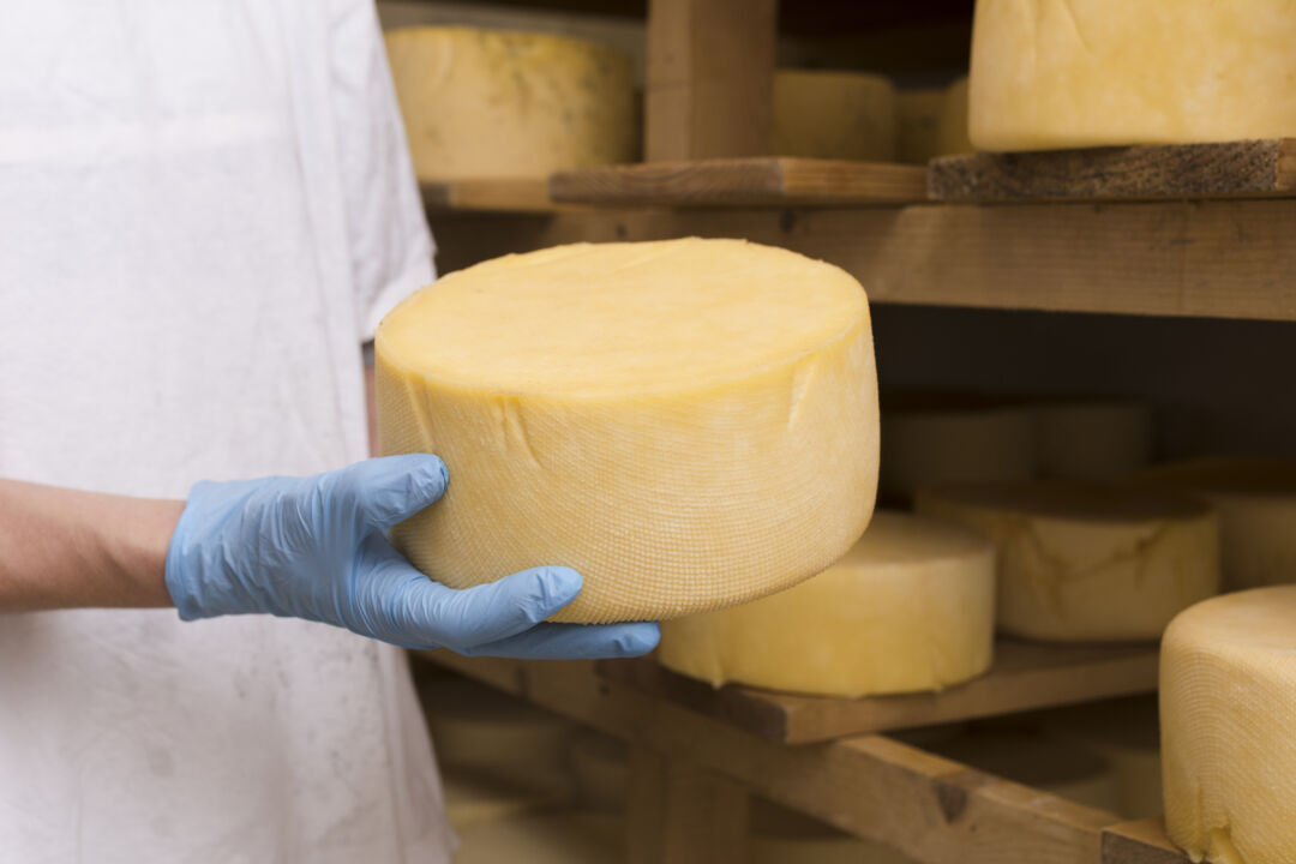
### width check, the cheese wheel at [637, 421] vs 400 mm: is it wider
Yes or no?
no

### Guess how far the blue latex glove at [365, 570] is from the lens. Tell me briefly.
927 mm, roughly.

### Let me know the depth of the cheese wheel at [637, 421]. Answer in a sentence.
I'd say 817 mm.

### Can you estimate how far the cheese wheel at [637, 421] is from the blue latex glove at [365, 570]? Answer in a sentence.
It's about 179 mm.

